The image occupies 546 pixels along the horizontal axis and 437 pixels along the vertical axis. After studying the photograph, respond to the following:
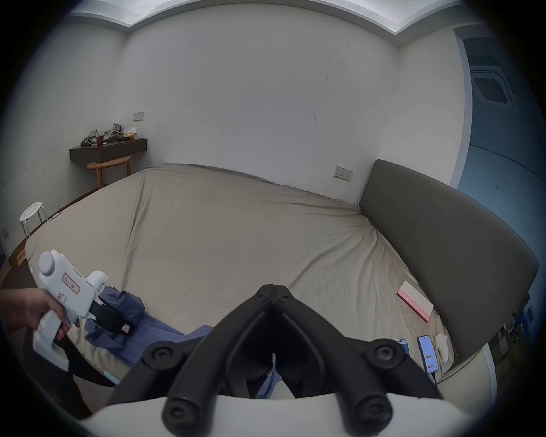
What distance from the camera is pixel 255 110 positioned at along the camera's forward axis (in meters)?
1.146

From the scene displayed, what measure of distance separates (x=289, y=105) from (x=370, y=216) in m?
1.134

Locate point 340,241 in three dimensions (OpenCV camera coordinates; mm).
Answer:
(347, 115, 783)

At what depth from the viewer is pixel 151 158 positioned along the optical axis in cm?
135.3

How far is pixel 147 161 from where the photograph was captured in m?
1.363

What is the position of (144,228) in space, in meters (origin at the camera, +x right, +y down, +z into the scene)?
(-0.513, 0.038, 0.518)

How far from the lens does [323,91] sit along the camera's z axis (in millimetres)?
1028

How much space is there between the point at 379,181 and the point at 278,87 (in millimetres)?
1136

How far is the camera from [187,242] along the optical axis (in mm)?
532

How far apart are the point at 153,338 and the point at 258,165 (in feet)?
4.492

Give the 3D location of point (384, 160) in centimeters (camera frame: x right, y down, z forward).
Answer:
(99.8, -52.8, 116.6)

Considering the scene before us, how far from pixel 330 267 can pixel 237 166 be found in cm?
116.6

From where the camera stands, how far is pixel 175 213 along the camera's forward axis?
661mm

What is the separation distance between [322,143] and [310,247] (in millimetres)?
984

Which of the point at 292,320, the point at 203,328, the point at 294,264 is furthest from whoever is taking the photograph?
the point at 294,264

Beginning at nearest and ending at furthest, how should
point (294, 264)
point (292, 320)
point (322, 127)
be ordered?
1. point (292, 320)
2. point (294, 264)
3. point (322, 127)

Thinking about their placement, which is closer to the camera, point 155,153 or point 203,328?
point 203,328

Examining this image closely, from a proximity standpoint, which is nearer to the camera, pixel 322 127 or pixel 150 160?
pixel 322 127

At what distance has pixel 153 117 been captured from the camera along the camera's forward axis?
1.142 m

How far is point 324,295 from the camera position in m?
0.468

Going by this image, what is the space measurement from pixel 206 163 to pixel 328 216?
1.160 metres

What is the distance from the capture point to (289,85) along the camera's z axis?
102.7 centimetres

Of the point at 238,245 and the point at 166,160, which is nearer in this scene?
the point at 238,245
